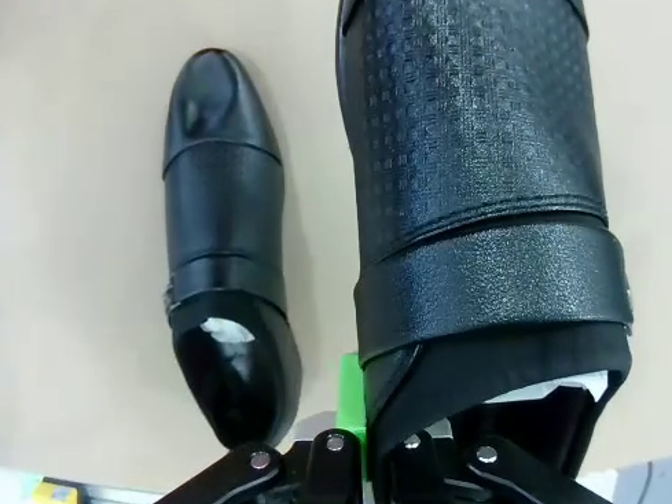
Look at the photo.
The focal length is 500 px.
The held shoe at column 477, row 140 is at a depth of 0.103 m.
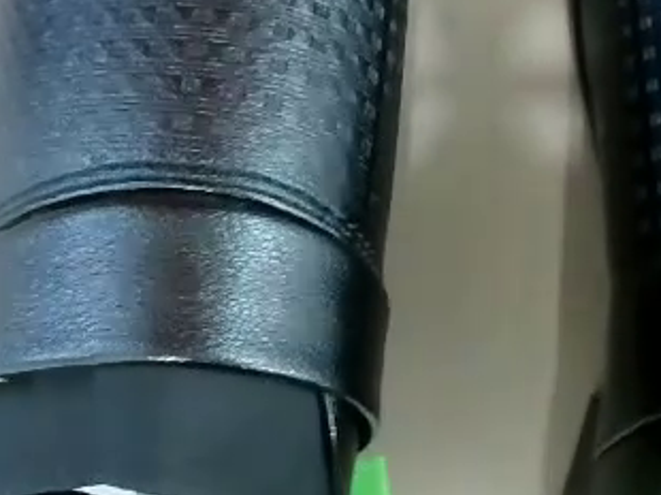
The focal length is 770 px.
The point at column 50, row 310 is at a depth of 0.101 m.
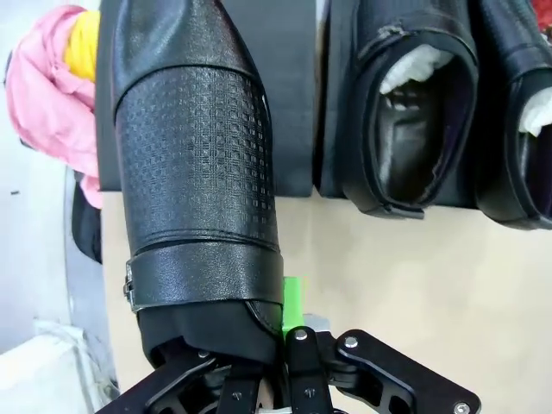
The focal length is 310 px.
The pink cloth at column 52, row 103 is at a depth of 0.532 m.
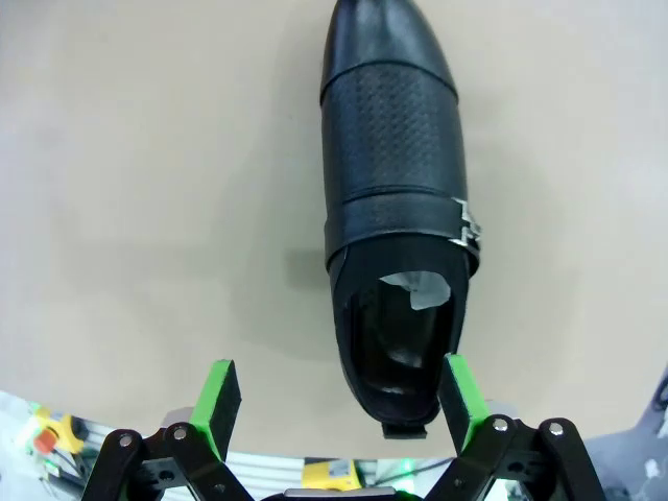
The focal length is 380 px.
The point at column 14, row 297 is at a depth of 0.298 m.
